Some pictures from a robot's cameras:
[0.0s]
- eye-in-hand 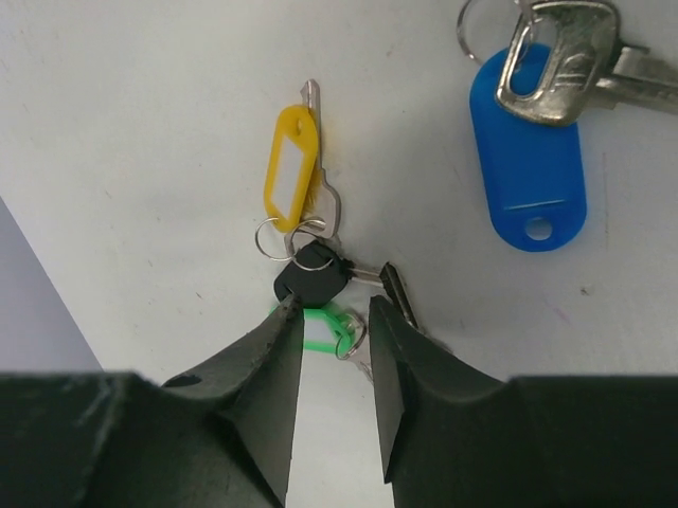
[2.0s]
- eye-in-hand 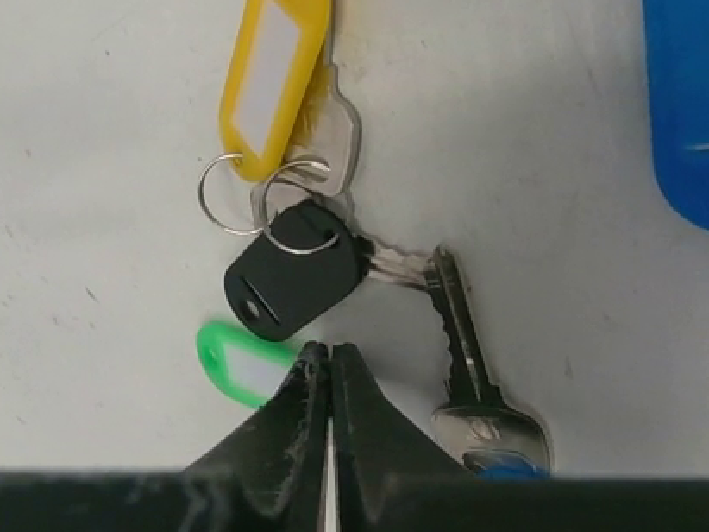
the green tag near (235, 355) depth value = 0.173 metres
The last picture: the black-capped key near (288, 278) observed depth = 0.146 metres
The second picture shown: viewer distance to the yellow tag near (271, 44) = 0.127 metres
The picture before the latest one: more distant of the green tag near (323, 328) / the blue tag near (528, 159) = The green tag
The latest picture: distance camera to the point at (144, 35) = 0.154 metres
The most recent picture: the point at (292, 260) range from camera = 0.143 metres
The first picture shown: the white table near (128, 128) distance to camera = 0.208 metres
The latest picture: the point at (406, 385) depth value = 0.144 metres
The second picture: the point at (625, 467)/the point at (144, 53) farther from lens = The point at (144, 53)
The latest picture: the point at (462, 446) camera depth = 0.137 metres
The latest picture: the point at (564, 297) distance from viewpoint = 0.114 metres
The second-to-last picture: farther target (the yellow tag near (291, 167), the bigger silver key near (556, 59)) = The yellow tag
